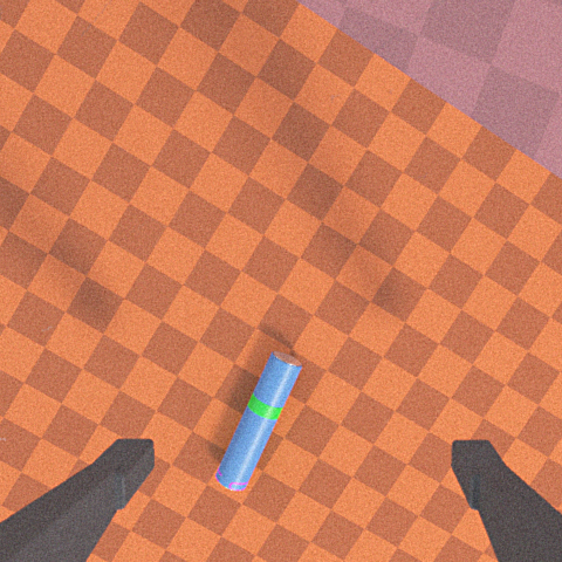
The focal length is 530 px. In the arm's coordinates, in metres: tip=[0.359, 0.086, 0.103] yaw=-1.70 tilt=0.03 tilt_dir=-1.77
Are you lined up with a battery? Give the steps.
Battery: at (258, 420)
Spot straight below the gripper: (306, 406)
Error right in the picture ≈ -0.015 m
Error up in the picture ≈ -0.001 m
Picture right, in the arm's axes = (cos(yaw), sin(yaw)) = (cos(-1.70), sin(-1.70)) = (-0.129, -0.992)
Picture up, in the arm's axes = (-sin(yaw), cos(yaw)) = (0.992, -0.129)
Move = error right × picture right + error up × picture up = -0.015 × (-0.129, -0.992) + (-0.001) × (0.992, -0.129) = (0.001, 0.015) m
Goal = tip + move = (0.359, 0.086) + (0.001, 0.015) = (0.360, 0.101) m
Length of the move = √(0.001² + 0.015²) = 0.015 m
Lined up (within 0.02 m)? 0.015 < 0.02, so yes
